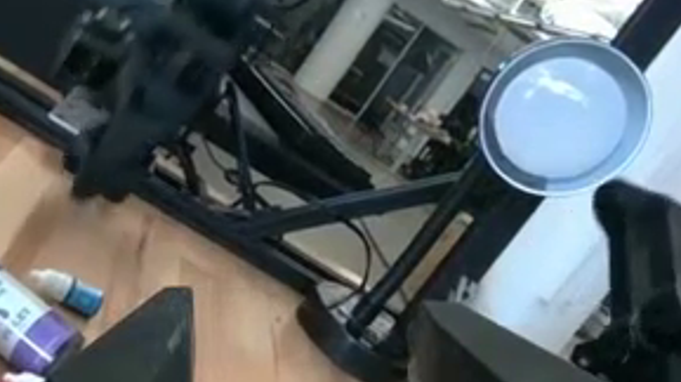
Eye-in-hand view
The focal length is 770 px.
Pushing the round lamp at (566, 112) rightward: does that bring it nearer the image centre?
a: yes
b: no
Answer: b
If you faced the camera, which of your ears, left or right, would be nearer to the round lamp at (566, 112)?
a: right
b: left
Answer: b
